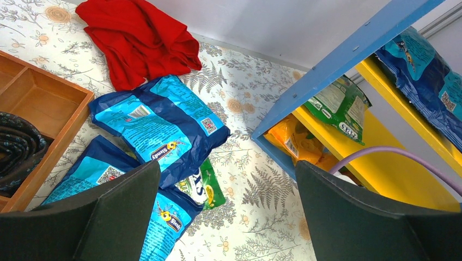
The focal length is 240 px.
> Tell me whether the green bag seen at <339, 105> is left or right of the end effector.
right
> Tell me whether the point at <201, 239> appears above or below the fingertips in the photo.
below
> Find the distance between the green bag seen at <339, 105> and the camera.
45.0 centimeters
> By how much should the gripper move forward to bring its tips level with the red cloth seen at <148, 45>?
33.5 centimeters
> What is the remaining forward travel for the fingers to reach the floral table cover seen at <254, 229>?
6.2 centimeters
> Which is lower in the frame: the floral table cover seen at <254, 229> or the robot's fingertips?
the floral table cover seen at <254, 229>
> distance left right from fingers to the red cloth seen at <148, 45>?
left 15.9 centimeters
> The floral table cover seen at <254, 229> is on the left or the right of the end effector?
right
